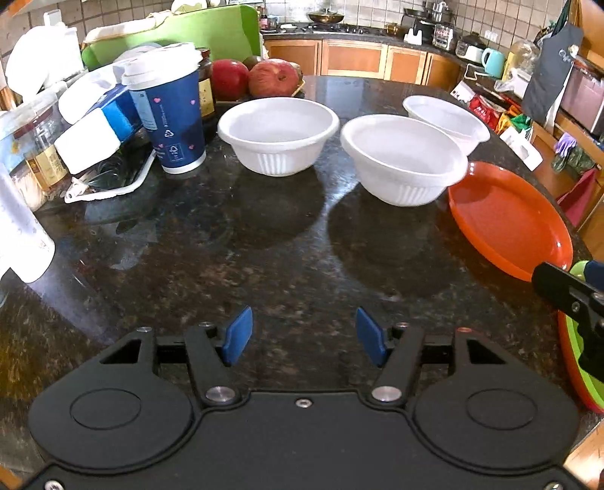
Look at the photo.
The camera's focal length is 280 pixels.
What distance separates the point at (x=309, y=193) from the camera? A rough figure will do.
29 cm
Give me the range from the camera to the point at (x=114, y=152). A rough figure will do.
26 cm
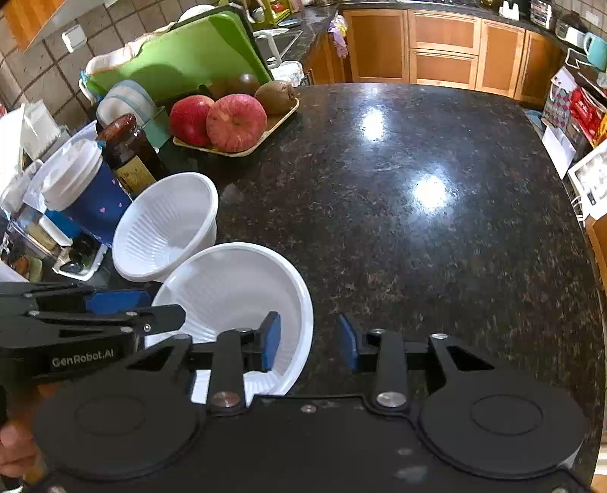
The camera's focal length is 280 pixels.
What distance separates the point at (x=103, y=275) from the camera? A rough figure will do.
31 cm
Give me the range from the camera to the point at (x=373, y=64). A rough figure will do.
192 cm
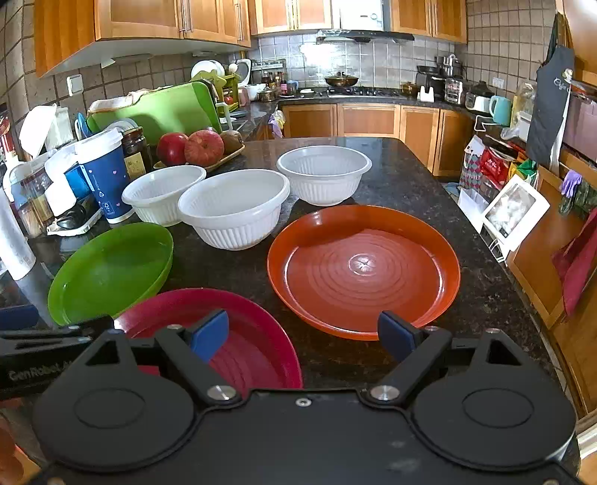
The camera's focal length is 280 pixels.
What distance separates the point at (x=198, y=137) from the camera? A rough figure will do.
47 cm
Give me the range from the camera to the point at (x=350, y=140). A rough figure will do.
62 cm
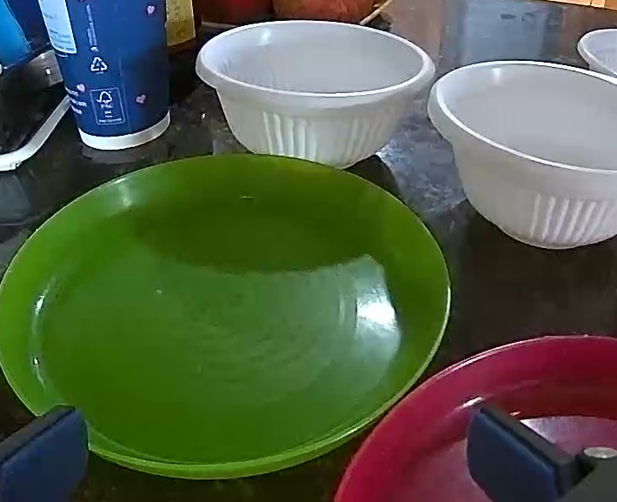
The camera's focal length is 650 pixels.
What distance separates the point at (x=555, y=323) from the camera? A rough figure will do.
27 cm
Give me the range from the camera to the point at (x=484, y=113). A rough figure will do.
33 cm
